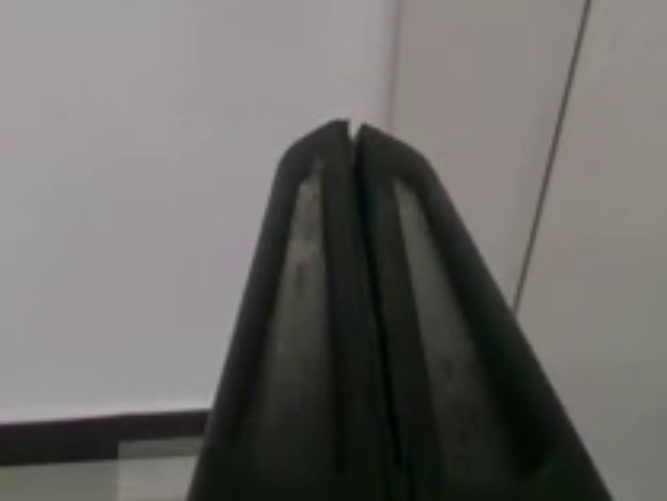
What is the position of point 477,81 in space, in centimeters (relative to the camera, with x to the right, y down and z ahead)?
(7.4, -8.9, 55.4)

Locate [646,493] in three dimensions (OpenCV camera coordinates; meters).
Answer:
(0.208, 0.163, 0.724)

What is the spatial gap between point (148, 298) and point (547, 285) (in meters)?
0.501

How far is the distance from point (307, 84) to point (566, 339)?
32.2cm

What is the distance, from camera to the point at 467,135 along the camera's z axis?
583 mm

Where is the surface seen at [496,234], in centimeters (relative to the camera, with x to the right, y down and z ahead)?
(8.0, -0.8, 53.6)

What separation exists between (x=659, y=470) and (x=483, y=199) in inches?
10.33

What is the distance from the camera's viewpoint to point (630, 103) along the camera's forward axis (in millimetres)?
457

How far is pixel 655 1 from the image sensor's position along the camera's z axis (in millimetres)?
418

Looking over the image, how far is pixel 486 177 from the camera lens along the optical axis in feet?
1.807

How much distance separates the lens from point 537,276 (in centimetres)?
53.3

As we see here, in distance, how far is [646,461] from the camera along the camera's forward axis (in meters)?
0.692

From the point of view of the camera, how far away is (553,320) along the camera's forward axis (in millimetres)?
563

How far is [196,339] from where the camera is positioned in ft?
3.308

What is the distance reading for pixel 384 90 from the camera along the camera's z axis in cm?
81.8
